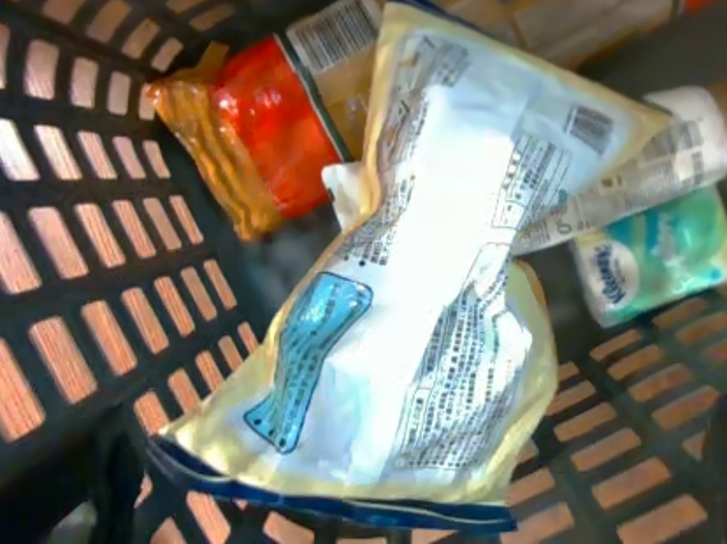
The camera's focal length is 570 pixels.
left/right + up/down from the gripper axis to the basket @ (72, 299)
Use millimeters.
113 millimeters to the left, 28 millimeters down
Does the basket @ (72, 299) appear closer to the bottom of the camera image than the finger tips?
no
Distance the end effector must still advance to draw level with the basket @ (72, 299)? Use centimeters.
8.2 centimeters
